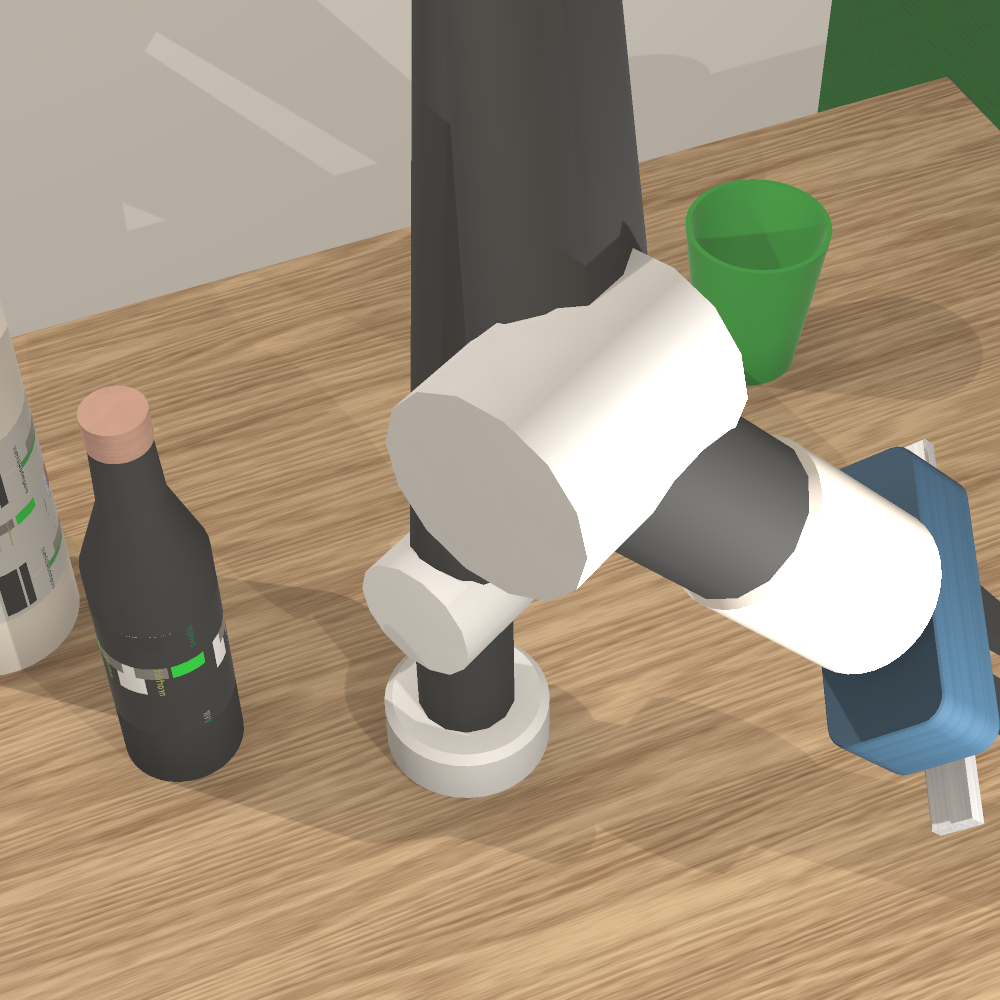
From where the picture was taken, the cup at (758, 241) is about 116 cm away.
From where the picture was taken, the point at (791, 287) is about 110 cm away.
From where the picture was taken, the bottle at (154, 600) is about 88 cm away.
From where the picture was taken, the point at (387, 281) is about 123 cm away.
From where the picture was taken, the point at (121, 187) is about 137 cm away.
